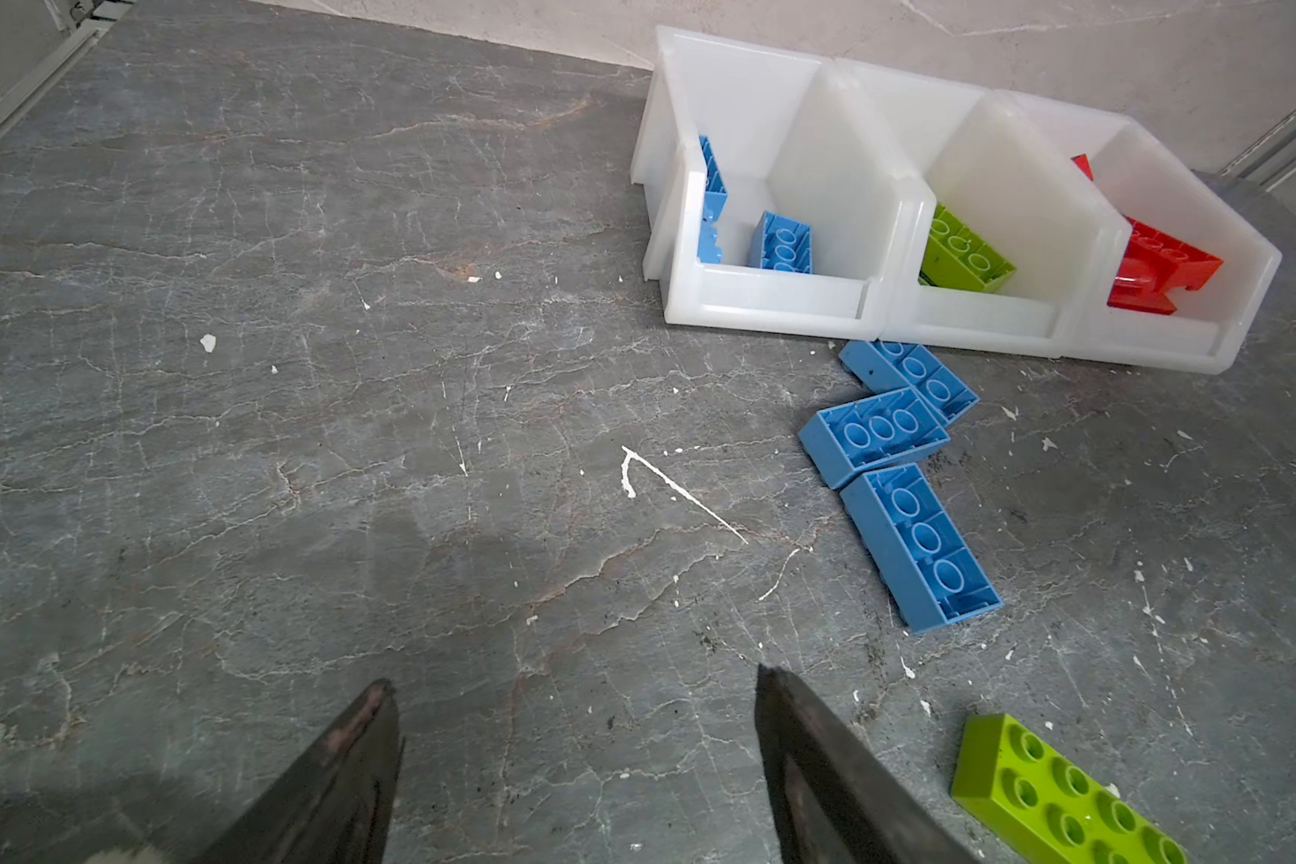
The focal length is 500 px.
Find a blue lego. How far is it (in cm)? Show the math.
Position in the image: (873, 433)
Opposite edges: (860, 400), (885, 466)
Apparent size = sqrt((885 - 860)**2 + (466 - 400)**2) = 71 px
True size ~ 3.4 cm
Distance = focal length * true size / apparent size = 500 * 3.4 / 71 = 23.9 cm
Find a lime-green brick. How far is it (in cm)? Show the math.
Position in the image: (1038, 801)
Opposite edges: (1032, 863), (1095, 781)
Apparent size = sqrt((1095 - 1032)**2 + (863 - 781)**2) = 103 px
True size ~ 3.5 cm
Distance = focal length * true size / apparent size = 500 * 3.5 / 103 = 17.0 cm
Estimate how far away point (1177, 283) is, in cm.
31.5
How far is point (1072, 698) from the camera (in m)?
0.215
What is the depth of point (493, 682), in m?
0.184
